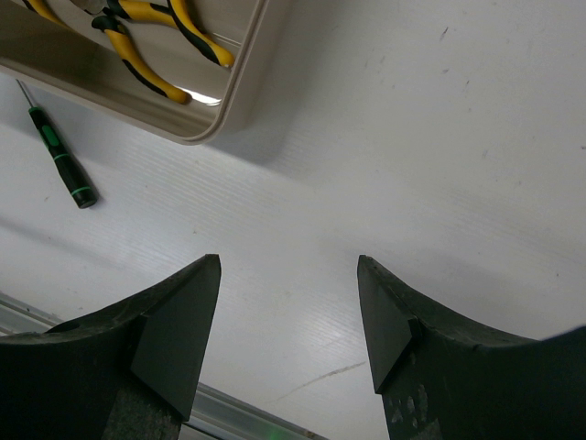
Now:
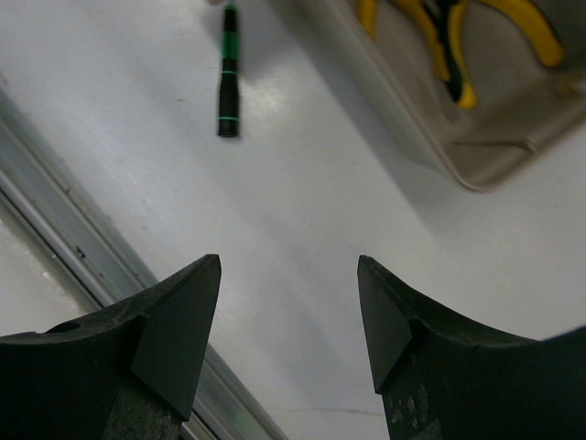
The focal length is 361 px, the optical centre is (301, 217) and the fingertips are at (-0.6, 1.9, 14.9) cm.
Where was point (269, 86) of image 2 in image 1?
[107, 149]
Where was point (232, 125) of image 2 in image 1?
[85, 194]
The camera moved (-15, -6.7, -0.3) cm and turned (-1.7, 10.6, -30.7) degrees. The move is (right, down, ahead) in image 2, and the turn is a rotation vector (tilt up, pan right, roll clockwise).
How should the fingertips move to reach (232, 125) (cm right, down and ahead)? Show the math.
In image 1: (85, 194)
Lens distortion: small
Without the rotation = (85, 194) rotated by (1.7, -10.6, 30.7) degrees = (37, 38)
Disparity in x = 37 - 232 = -195 px
Pixels from centre = 37 - 301 = -264 px
Depth = (focal length * move right - pixels from centre * move ahead) / disparity = (361 * (-15) - (-264) * (-0.3)) / (-195) = (-5415 - 79.2) / (-195) = -5494.2 / (-195) = 28.2 cm
Right of the camera = (x - centre x) * depth / focal length = (232 - 301) * 28.2 / 361 = -5.4 cm
Down from the camera = (y - centre y) * depth / focal length = (125 - 217) * 28.2 / 361 = -7.2 cm
From the fingertips = (right, down, depth) - fingertips = (-5.4, -7.2, 28.2) - (-0.6, 1.9, 14.9) = (-4.8, -9.1, 13.3) cm
Would closing now pinch that exact spot? no
